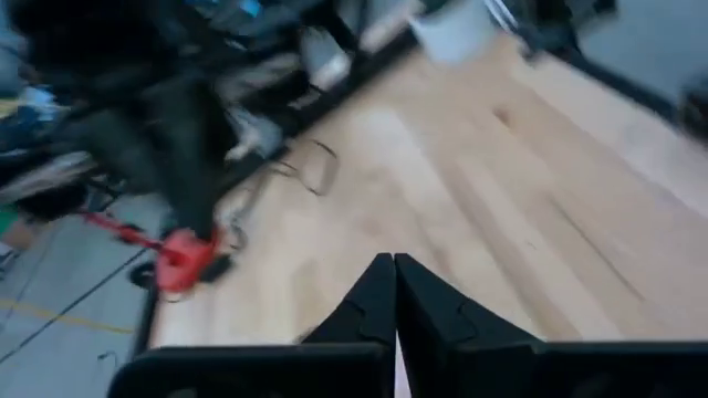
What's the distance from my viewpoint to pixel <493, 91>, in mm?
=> Approximately 435 mm.
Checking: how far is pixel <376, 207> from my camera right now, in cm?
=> Estimated at 44.7 cm.
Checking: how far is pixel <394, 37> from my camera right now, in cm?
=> The depth is 61.1 cm.
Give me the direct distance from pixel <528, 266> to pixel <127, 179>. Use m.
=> The distance is about 0.294 m.
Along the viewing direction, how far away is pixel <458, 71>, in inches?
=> Approximately 19.6 in.
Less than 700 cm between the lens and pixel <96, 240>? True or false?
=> true
